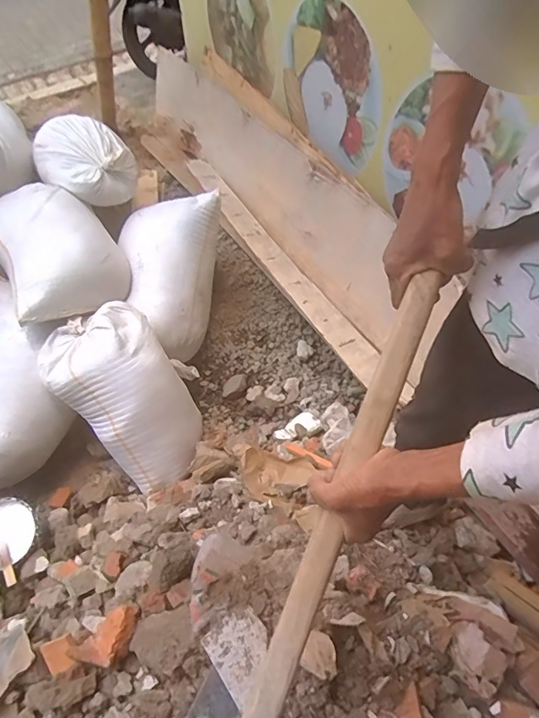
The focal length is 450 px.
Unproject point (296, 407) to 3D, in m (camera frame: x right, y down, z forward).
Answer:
(0.086, 0.158, 1.402)

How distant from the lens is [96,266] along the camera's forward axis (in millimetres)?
1219

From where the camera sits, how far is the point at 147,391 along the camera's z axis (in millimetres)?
1095

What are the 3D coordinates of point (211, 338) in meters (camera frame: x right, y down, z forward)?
(-0.198, -0.063, 1.533)

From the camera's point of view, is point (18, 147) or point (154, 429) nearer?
point (154, 429)

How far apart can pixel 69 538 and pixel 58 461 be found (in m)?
0.270

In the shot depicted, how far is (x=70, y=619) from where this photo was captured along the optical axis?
85.1cm

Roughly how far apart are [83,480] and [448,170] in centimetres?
125.1

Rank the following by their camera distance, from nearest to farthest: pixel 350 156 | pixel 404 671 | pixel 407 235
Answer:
pixel 407 235
pixel 404 671
pixel 350 156

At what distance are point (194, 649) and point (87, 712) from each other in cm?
23.6

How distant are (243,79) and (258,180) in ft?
1.070

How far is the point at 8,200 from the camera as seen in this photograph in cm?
123.0

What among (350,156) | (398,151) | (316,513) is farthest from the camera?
(350,156)

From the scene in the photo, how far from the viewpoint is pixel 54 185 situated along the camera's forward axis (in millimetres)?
1320

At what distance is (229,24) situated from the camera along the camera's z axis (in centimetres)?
159.1

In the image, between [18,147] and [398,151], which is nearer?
[398,151]

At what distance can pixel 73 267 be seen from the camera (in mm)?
1180

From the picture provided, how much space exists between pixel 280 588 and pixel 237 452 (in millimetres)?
536

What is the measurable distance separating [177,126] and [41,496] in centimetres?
165.5

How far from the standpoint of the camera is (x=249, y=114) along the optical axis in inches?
65.25

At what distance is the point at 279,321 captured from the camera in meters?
1.584

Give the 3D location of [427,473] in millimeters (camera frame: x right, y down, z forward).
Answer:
(138, 102, 386)

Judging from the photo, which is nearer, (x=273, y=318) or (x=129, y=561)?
(x=129, y=561)
